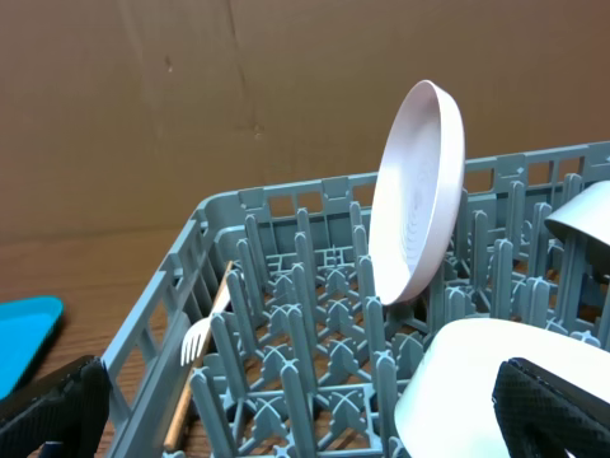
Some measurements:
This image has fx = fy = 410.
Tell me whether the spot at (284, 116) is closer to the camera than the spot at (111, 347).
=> no
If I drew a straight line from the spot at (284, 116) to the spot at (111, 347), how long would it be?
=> 407 mm
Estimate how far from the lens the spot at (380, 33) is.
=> 518 mm
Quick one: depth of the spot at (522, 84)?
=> 529 mm
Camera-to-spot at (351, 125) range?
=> 569 mm
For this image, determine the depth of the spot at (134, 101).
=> 584 mm
